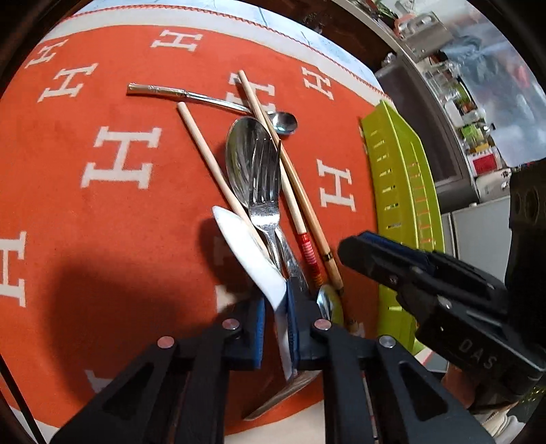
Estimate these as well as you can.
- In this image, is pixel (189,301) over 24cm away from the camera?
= no
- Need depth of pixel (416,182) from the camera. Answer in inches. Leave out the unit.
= 10.3
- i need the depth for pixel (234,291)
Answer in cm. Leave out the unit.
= 12.1
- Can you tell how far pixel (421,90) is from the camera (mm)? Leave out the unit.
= 488
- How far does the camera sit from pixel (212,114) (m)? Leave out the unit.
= 0.134
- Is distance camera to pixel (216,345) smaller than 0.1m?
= yes
